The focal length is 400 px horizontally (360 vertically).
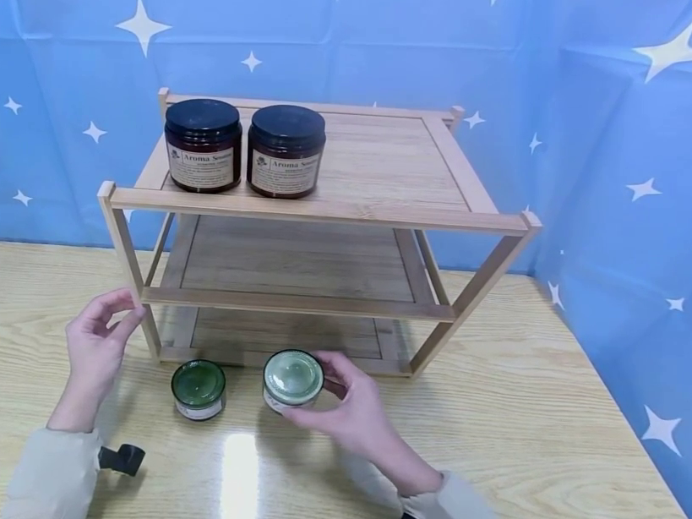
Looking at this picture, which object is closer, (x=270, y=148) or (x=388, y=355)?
(x=270, y=148)

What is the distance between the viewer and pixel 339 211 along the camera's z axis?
32.3cm

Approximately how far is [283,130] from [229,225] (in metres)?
0.226

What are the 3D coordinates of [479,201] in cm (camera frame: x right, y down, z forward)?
(11.0, -5.5, 37.0)

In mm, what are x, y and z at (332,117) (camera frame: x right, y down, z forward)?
(-16, -173, 442)

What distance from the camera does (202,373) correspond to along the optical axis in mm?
428

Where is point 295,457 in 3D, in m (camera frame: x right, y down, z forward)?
(-0.056, 0.244, 0.444)

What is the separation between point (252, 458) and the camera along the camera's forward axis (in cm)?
43.2

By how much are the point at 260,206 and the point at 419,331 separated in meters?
0.393

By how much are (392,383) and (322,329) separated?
0.121m

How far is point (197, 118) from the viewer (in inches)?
10.84

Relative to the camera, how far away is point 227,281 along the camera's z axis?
42.4 centimetres

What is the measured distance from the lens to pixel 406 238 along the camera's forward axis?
0.535 m

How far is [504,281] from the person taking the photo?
73.8 cm

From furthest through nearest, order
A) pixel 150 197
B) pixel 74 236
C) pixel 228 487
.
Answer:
1. pixel 74 236
2. pixel 228 487
3. pixel 150 197

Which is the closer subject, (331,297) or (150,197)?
(150,197)

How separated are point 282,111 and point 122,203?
0.488ft

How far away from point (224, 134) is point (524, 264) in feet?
1.953

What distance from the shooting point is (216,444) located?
43.5 cm

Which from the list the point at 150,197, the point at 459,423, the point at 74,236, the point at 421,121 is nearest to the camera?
the point at 150,197

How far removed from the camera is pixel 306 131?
0.975 feet

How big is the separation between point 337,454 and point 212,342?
21.2cm
